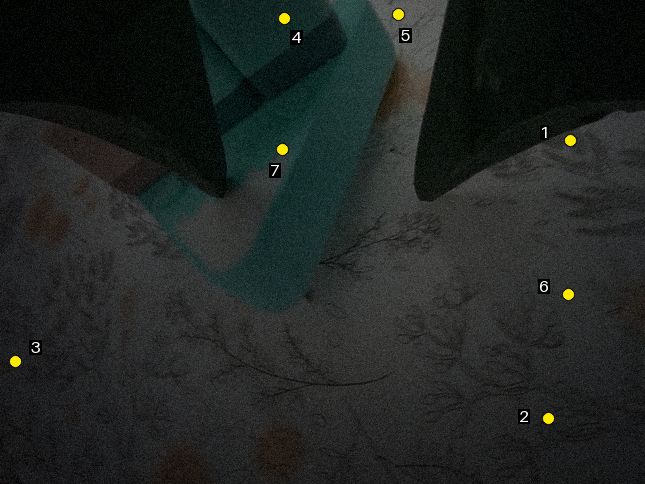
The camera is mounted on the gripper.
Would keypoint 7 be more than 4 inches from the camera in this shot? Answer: yes
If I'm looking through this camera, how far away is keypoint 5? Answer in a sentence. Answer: It's 7.6 inches away.
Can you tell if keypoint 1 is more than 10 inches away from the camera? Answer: no
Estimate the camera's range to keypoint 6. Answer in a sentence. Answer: I'd say 4.8 inches.
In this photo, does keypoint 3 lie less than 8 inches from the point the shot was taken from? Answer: no
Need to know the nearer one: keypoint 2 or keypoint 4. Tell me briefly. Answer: Keypoint 2, it seems.
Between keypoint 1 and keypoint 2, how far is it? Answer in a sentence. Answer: My estimate is 3.6 inches.
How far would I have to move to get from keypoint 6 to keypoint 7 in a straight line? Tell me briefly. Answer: Around 4.2 inches, point to point.
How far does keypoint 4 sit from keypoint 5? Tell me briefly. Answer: Just about 2.9 inches.
